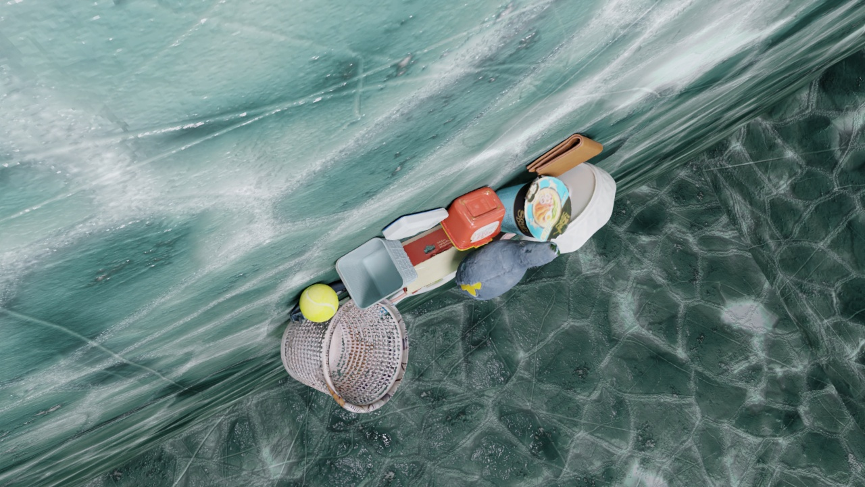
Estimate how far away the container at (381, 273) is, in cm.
100.4
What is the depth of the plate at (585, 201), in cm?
114.6
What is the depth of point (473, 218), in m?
0.98
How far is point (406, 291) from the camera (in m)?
1.33
